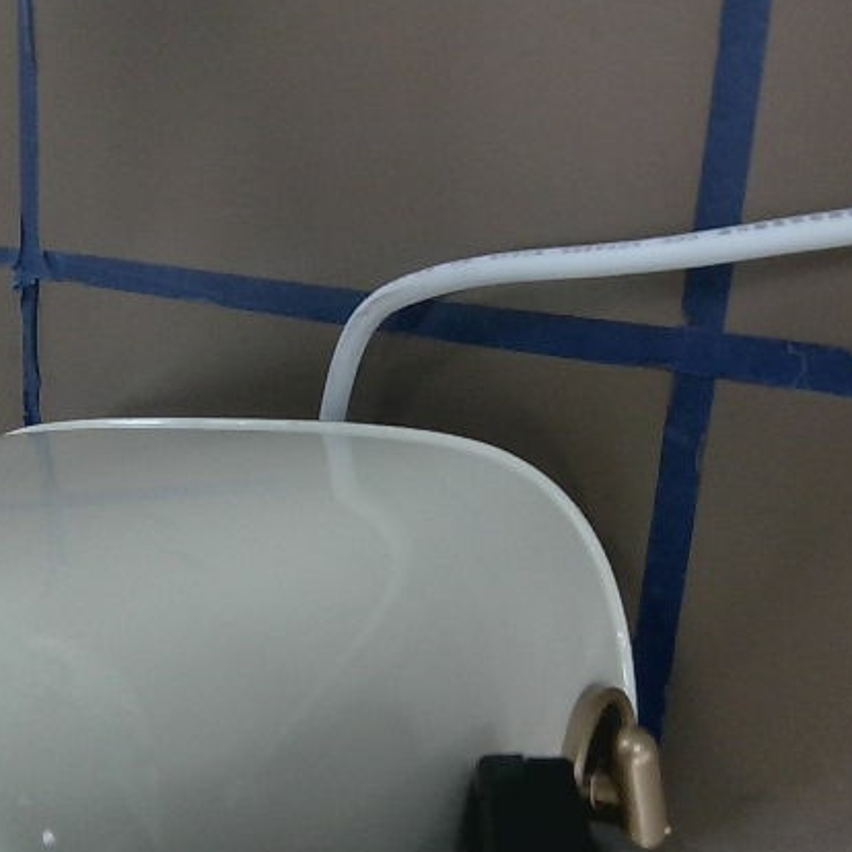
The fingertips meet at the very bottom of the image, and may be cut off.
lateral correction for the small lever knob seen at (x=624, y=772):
right
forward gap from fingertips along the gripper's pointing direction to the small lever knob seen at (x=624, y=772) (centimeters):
3.2
